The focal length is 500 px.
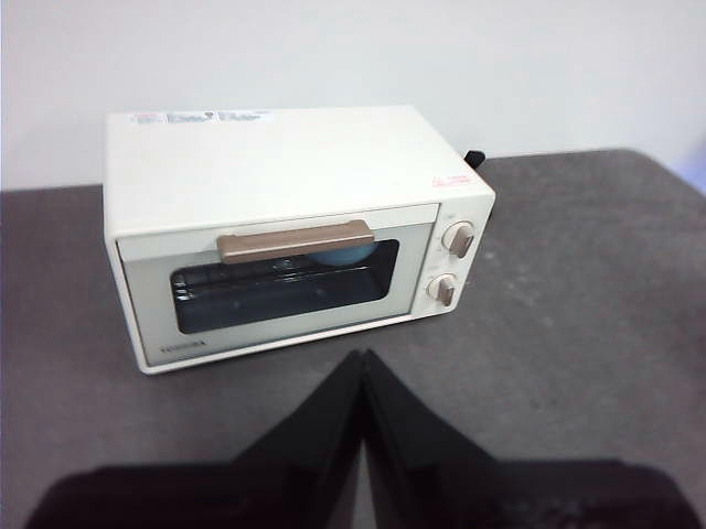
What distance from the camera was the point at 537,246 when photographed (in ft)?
2.609

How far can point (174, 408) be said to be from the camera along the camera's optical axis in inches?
20.01

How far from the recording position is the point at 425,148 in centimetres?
54.9

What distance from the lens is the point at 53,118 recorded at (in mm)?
677

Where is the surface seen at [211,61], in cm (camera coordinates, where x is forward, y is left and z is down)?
(69.8, 20.8, -28.4)

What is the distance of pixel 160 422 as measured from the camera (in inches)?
19.49

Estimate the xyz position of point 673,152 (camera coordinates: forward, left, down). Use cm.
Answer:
(116.2, -72.0, -26.0)

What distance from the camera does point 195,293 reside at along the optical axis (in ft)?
1.509

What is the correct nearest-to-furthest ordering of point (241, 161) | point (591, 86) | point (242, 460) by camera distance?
point (242, 460), point (241, 161), point (591, 86)

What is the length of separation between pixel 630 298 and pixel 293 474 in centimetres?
77.9

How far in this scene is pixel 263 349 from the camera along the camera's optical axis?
575 mm

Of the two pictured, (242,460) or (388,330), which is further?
(388,330)

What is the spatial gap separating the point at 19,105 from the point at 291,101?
0.362 meters

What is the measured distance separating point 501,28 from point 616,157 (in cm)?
43.6

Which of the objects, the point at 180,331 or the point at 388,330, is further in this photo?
the point at 388,330

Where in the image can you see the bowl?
[337,257]

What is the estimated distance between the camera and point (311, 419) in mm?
92

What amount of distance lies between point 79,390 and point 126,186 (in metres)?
0.226
